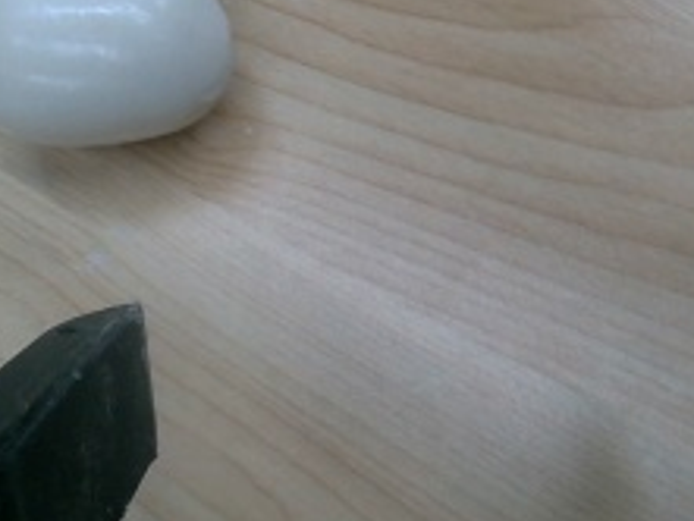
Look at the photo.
Report the depth value at the spot at column 620, row 17. 15.5 cm
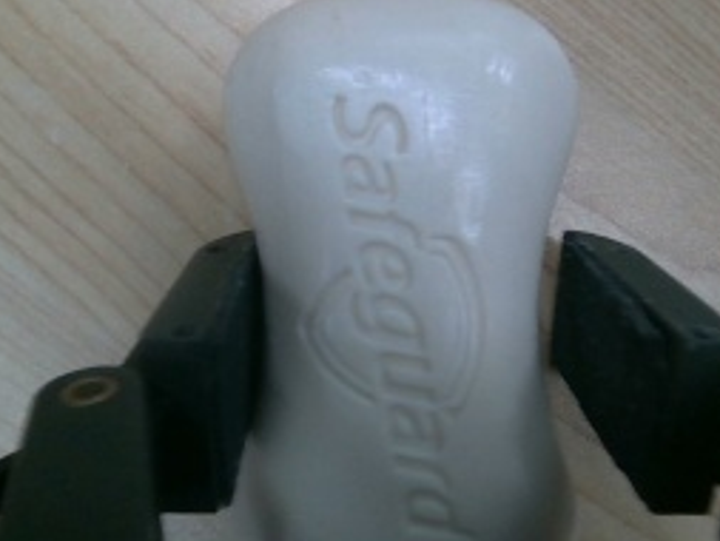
Report the depth value at the spot at column 658, row 98. 10.7 cm
